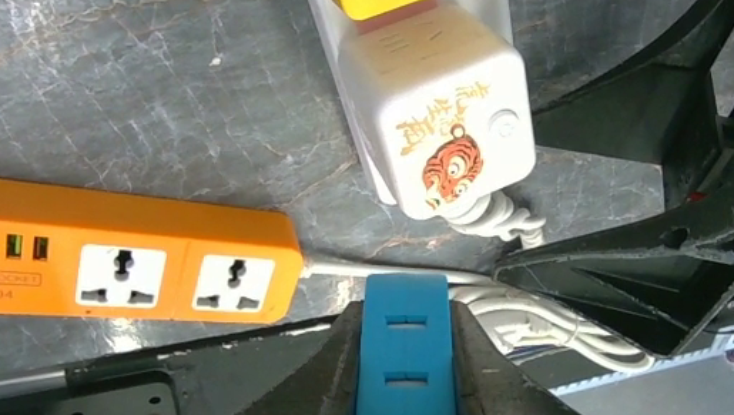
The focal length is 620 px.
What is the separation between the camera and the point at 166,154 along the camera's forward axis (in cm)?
28.8

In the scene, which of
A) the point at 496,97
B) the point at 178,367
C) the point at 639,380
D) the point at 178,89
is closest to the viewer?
the point at 496,97

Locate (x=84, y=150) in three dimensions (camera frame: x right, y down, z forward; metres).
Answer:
(-0.121, -0.024, 0.277)

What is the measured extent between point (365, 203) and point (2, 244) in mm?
165

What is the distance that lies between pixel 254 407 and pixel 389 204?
0.844 feet

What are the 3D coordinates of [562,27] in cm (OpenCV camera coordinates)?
(9.9, -9.1, 30.9)

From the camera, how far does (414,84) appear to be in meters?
0.206

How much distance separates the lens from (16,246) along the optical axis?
0.260 metres

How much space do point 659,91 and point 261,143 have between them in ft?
0.617

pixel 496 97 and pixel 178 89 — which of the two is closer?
pixel 496 97

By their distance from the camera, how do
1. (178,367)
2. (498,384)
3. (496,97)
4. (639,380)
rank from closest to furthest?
1. (498,384)
2. (496,97)
3. (178,367)
4. (639,380)

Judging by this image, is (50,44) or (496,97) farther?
(50,44)

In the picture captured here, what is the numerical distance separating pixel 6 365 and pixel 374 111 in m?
0.246

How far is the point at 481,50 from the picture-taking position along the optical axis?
0.208 m

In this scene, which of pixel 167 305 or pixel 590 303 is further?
pixel 167 305

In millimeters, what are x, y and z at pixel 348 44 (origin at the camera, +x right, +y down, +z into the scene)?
(-6, -60, 234)

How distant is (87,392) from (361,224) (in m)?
0.175

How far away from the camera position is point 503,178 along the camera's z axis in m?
0.233

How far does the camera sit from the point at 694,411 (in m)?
0.591

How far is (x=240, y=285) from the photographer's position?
30.2cm

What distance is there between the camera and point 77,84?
10.27 inches

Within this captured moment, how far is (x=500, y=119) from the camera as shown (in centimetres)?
21.9

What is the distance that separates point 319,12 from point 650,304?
0.574 feet
